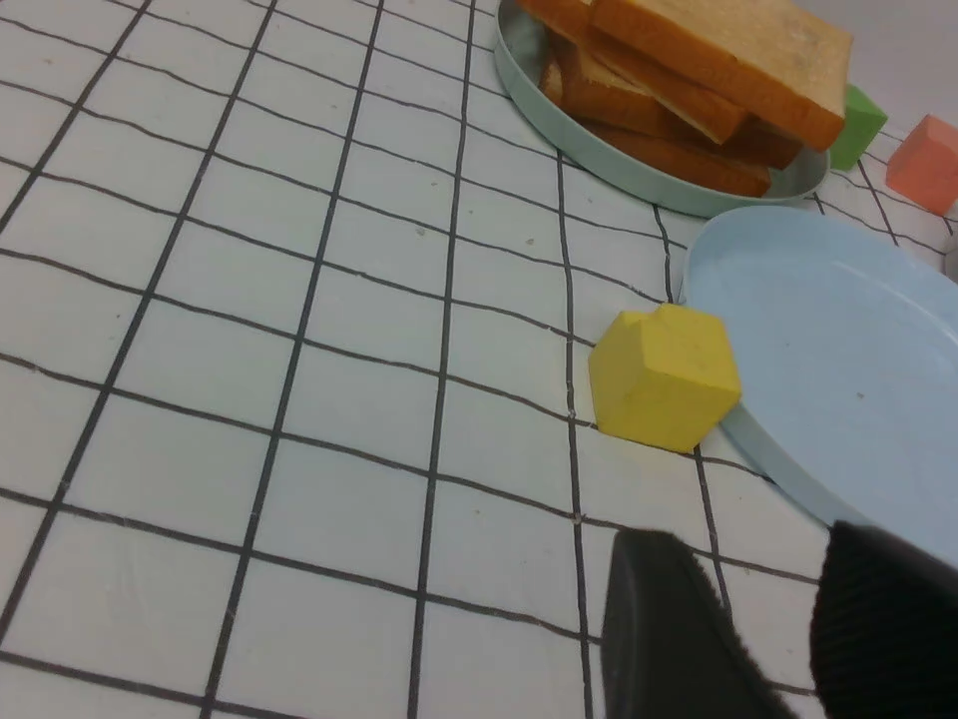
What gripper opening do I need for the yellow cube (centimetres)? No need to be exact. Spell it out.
five centimetres
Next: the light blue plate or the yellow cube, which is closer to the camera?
the yellow cube
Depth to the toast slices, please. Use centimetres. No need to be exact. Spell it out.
thirty-eight centimetres
